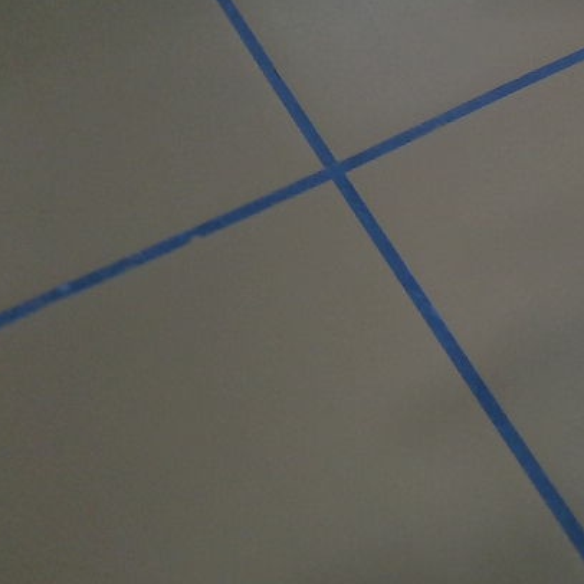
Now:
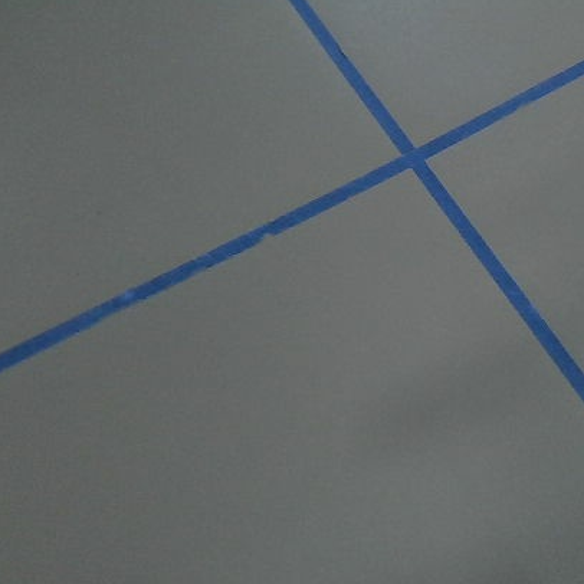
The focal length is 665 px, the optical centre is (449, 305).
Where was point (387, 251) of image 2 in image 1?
[305, 254]
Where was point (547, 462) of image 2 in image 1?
[435, 448]
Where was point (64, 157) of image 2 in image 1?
[13, 160]
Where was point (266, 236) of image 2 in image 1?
[195, 238]
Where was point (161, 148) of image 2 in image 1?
[104, 155]
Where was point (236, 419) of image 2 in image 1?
[155, 401]
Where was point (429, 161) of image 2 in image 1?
[349, 175]
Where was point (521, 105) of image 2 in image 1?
[438, 126]
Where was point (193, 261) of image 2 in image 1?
[126, 258]
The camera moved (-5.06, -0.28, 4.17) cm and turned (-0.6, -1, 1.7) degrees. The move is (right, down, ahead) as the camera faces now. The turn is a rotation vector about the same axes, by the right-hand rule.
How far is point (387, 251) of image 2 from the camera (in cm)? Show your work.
Same point in image 1: (305, 254)
Lens distortion: small
Corrected for the turn = (305, 254) rotated by (0.6, 1, -1.7) degrees = (315, 251)
Shift in x = 315 - 387 = -72 px
Pixels from centre = 315 - 449 = -134 px
Depth = (focal length × move right - pixels from centre × move ahead) / shift = (665 × (-5.06) - (-134) × 4.17) / (-72) = (-3364.9 - (-558.78)) / (-72) = -2806.12 / (-72) = 39.0 cm
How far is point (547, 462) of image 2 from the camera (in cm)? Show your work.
Same point in image 1: (435, 448)
Lens distortion: small
Corrected for the turn = (435, 448) rotated by (0.6, 1, -1.7) degrees = (451, 441)
Shift in x = 451 - 547 = -96 px
Pixels from centre = 451 - 449 = 2 px
Depth = (focal length × move right - pixels from centre × move ahead) / shift = (665 × (-5.06) - 2 × 4.17) / (-96) = (-3364.9 - 8.34) / (-96) = -3373.24 / (-96) = 35.1 cm
